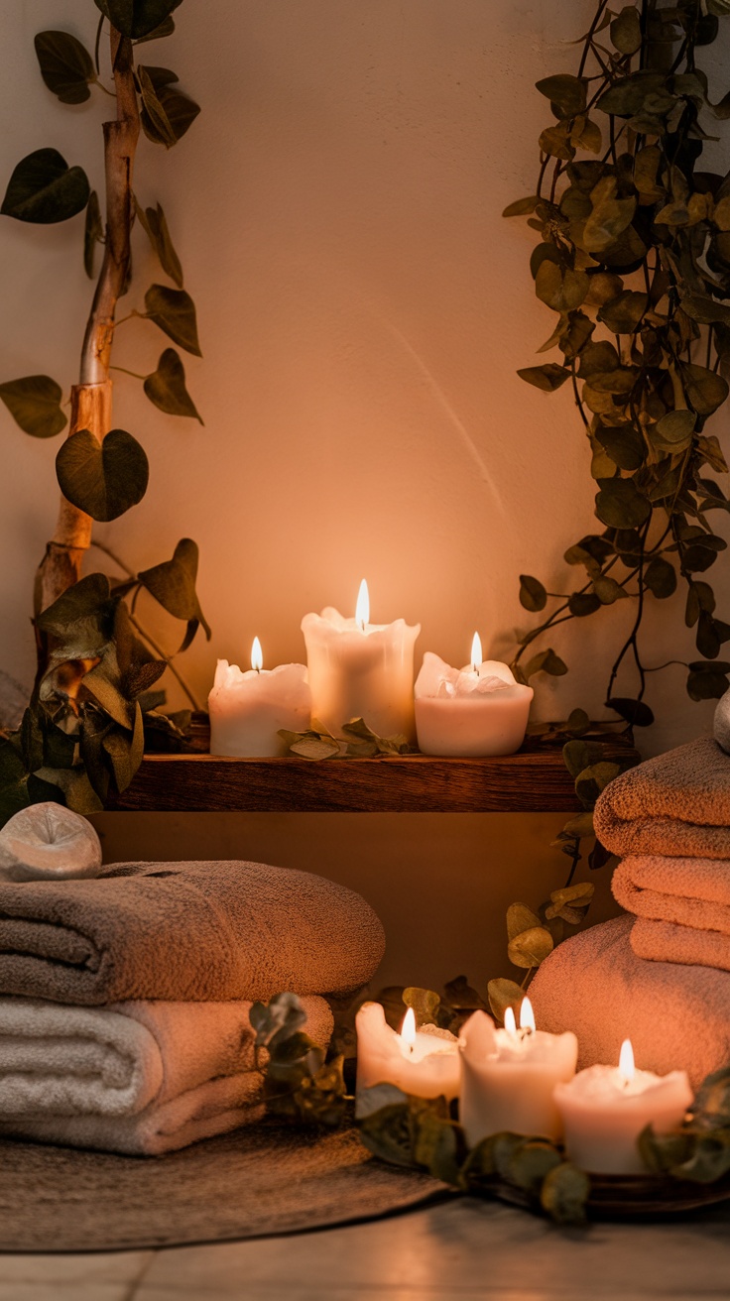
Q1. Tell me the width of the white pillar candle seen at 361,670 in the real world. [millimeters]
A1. Around 76 millimeters, I'd say.

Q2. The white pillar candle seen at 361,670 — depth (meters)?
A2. 1.195 meters from the camera.

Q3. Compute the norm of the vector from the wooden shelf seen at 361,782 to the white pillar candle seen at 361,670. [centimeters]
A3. My estimate is 6.9 centimeters.

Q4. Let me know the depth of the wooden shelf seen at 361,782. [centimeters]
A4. Roughly 118.0 centimeters from the viewpoint.

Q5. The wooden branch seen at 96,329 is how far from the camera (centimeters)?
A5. Depth: 124.1 centimeters.

